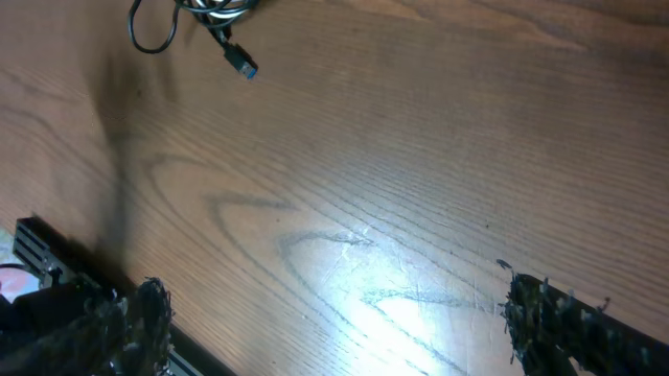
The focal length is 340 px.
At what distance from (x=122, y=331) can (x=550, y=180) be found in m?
0.248

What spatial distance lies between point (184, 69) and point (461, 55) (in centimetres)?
28.5

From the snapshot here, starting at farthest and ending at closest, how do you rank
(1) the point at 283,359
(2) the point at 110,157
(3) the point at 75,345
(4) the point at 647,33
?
(2) the point at 110,157, (1) the point at 283,359, (4) the point at 647,33, (3) the point at 75,345

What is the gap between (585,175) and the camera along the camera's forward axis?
0.714ft

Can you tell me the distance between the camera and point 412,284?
0.889 ft

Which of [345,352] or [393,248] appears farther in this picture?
[345,352]

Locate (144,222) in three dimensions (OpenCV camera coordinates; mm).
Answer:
(-228, 45, 412)

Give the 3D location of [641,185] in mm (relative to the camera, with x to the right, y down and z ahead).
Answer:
(190, -1, 206)

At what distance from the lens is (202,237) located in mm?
370

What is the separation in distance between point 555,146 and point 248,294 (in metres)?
0.297

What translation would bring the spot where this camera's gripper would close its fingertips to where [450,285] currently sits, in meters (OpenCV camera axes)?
(0.091, 0.041, 0.163)

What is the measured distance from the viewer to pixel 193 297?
38.0 cm

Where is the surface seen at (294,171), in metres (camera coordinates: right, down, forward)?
(-0.034, -0.014, 0.314)

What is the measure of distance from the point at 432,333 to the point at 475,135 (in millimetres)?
156

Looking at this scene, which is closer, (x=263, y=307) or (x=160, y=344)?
(x=160, y=344)

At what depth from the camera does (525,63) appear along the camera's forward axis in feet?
0.751

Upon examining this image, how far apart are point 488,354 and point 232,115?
307 millimetres

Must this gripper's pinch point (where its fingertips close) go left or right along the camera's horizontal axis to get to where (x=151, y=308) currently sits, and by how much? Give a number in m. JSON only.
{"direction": "left", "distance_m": 0.047}

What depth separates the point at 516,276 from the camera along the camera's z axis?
0.779 feet

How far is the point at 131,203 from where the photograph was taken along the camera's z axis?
1.386ft

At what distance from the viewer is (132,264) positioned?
1.404ft

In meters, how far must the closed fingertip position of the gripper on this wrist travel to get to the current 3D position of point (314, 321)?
0.236

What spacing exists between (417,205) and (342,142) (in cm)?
8.2

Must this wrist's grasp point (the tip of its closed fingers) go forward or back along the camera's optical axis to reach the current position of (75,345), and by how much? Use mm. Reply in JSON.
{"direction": "back", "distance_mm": 29}

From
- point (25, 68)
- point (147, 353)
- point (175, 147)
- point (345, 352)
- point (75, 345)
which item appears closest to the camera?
point (75, 345)

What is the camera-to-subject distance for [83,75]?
452 millimetres

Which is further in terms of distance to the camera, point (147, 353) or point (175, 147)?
point (175, 147)
